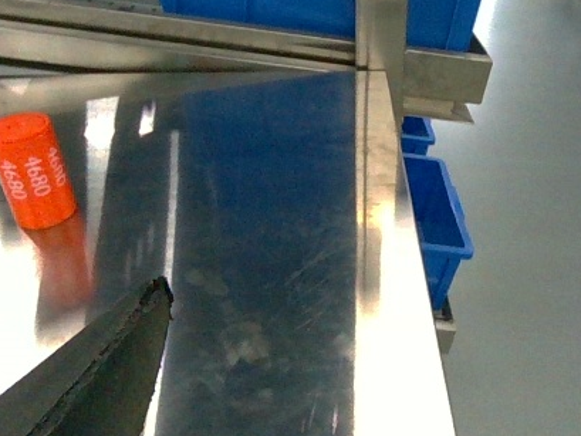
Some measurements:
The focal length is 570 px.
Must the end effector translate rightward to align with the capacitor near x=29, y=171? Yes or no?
no
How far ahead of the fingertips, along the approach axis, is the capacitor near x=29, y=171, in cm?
approx. 29.1 cm
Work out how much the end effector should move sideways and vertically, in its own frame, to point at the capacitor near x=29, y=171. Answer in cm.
25.5 cm to the left, 15.0 cm down
